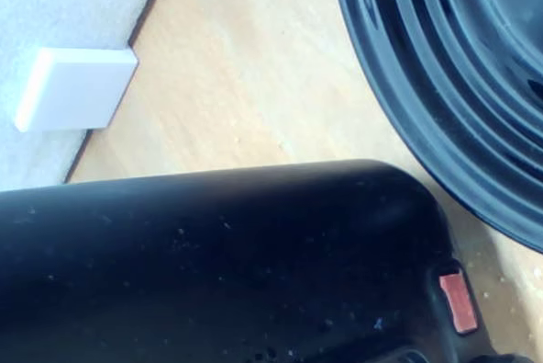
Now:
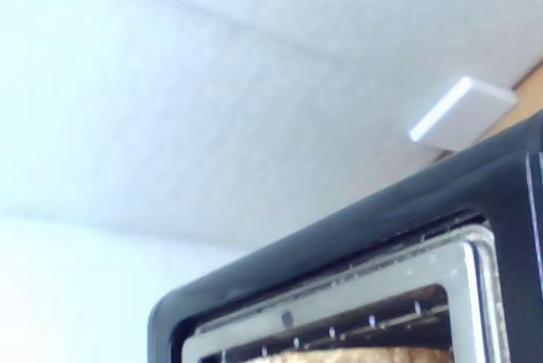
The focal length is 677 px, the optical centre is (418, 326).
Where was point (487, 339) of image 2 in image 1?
out of view
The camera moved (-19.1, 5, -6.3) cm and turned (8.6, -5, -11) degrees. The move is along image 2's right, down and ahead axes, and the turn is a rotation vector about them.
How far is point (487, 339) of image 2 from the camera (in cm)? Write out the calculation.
Match in image 1: out of view, so can't triangulate
Depth ≈ 23.7 cm
